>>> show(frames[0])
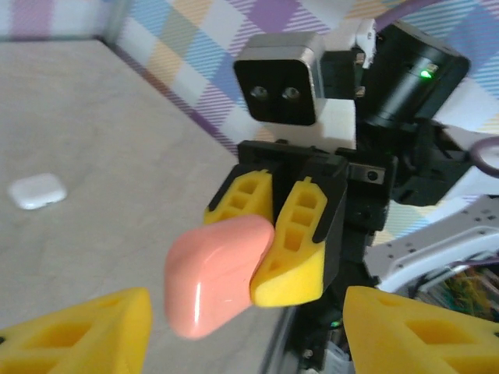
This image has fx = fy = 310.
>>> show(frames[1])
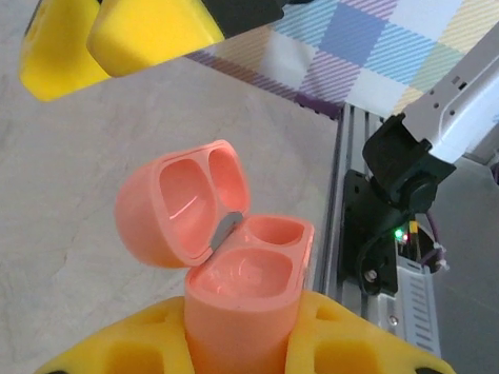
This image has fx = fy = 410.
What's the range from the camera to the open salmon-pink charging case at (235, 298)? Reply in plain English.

Seen from the camera, the open salmon-pink charging case at (235, 298) lies at a depth of 2.7 inches.

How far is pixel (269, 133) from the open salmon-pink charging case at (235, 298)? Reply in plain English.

Going straight from pixel (269, 133) to the open salmon-pink charging case at (235, 298) covers 22.4 inches.

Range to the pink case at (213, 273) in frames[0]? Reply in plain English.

The distance from the camera to the pink case at (213, 273) in frames[0] is 4.4 inches.

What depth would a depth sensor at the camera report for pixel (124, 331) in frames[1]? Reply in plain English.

Pixel (124, 331) in frames[1] appears at a camera distance of 2.8 inches.

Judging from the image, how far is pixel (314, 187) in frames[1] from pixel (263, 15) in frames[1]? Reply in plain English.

A string stretched from pixel (314, 187) in frames[1] to pixel (263, 15) in frames[1] would measure 17.3 inches.

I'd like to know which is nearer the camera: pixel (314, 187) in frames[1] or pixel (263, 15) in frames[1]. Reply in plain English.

Of pixel (314, 187) in frames[1] and pixel (263, 15) in frames[1], the camera is closer to pixel (263, 15) in frames[1].

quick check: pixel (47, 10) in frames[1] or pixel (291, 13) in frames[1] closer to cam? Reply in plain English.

Between pixel (291, 13) in frames[1] and pixel (47, 10) in frames[1], the nearer to the camera turns out to be pixel (47, 10) in frames[1].

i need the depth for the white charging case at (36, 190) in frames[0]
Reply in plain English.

The white charging case at (36, 190) in frames[0] appears at a camera distance of 15.4 inches.

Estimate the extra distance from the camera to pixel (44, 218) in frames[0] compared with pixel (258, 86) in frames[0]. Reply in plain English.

Measured from the camera, pixel (44, 218) in frames[0] sits behind pixel (258, 86) in frames[0] by 9.4 inches.

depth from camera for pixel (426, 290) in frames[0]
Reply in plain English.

The distance from the camera to pixel (426, 290) in frames[0] is 29.8 inches.

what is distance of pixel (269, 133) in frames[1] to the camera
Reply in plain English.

From the lens, pixel (269, 133) in frames[1] is about 24.7 inches away.

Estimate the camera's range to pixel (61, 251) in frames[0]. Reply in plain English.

The scene depth at pixel (61, 251) in frames[0] is 15.0 inches.

